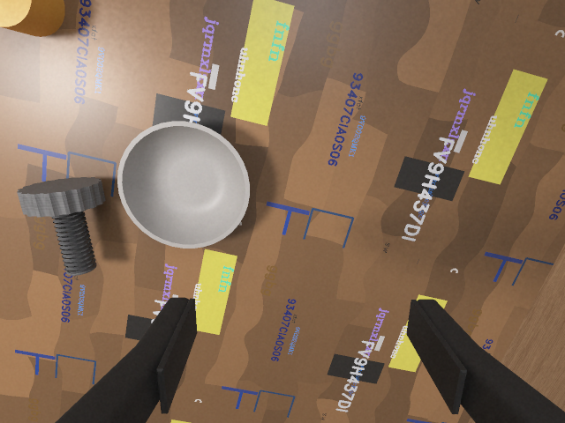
<question>Estimate the true distance between the bowl at (183, 184) and the bolt at (68, 226).</question>
<answer>0.079 meters.</answer>
<question>Estimate the true distance between pixel (50, 271) and pixel (448, 144).</question>
<answer>0.321 meters.</answer>
<question>Estimate the true distance between pixel (103, 276) and pixel (243, 358).</question>
<answer>0.137 meters.</answer>
<question>Estimate the true distance between pixel (105, 302) and pixel (320, 410).</question>
<answer>0.218 meters.</answer>
<question>Less than 0.1 meters from the camera: is that where the bolt at (68, 226) is? Reply YES or NO.</question>
<answer>NO.</answer>
<question>Depth estimate for the bowl at (183, 184), please.</question>
<answer>0.250 meters.</answer>
<question>distance camera pixel (243, 358)</question>
<answer>0.303 meters.</answer>
<question>What's the range from the camera to pixel (105, 302)?</question>
<answer>0.283 meters.</answer>
